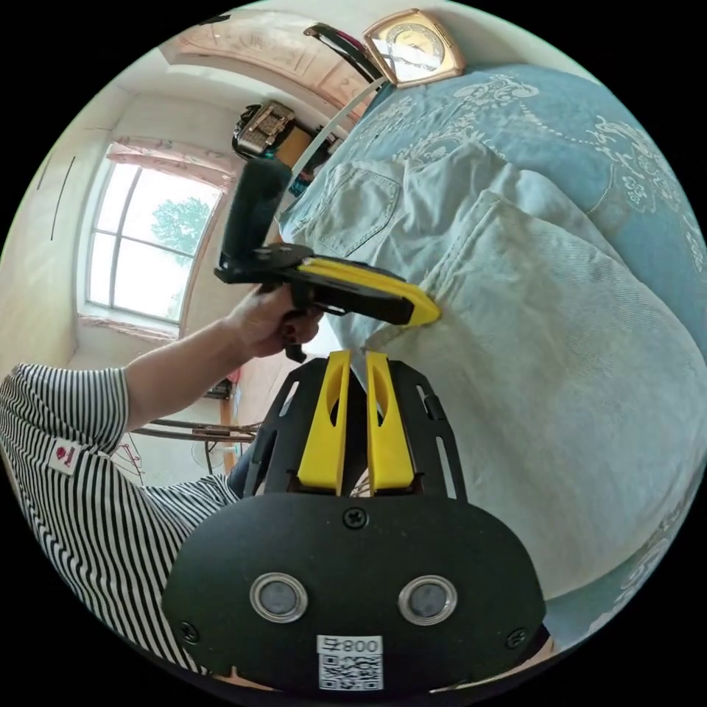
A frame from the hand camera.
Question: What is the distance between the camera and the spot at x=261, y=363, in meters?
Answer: Its depth is about 2.294 meters.

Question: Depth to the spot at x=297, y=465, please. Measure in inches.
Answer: Approximately 2.5 inches.

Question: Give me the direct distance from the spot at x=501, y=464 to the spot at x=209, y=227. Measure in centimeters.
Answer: Estimated: 331.1 centimeters.

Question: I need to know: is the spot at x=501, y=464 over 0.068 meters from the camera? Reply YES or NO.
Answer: YES

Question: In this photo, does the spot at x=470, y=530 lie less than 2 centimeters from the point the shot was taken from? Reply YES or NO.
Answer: NO

